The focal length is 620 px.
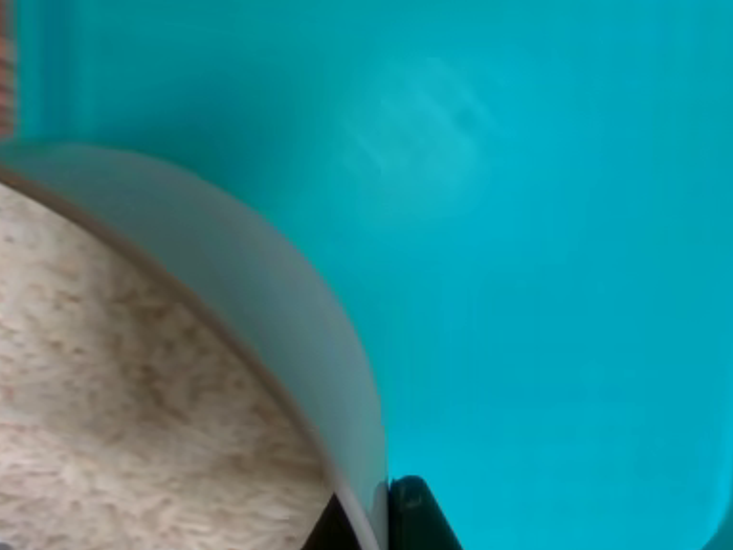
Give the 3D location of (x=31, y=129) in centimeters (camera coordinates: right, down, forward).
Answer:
(-10.9, -4.7, 20.5)

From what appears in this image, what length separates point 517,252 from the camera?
0.247 metres

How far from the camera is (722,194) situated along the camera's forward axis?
257 mm

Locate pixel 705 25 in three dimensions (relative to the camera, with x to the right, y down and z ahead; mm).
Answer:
(137, -101, 246)

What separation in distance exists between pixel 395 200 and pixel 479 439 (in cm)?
10.4

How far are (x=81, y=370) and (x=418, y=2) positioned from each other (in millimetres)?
175

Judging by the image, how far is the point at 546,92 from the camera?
0.789 ft

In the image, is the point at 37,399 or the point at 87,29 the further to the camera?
the point at 87,29

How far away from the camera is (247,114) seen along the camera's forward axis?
22.6 centimetres

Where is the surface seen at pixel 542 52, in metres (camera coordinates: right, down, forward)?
(0.068, -0.086, 0.238)

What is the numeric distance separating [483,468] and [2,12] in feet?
0.801

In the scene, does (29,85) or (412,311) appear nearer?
(29,85)

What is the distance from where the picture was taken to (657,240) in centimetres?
25.5

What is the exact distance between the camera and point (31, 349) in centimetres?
12.4

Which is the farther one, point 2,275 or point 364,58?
point 364,58

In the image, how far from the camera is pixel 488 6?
233mm

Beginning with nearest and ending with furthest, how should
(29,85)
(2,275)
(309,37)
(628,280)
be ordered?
(2,275)
(29,85)
(309,37)
(628,280)

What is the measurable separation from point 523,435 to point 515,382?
0.94 inches

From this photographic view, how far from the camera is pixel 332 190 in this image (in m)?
0.233

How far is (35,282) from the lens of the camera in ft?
0.388

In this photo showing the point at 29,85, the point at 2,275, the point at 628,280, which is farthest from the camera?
the point at 628,280

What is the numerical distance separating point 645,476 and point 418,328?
0.125 metres

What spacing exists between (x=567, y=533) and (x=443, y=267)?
13.1 centimetres
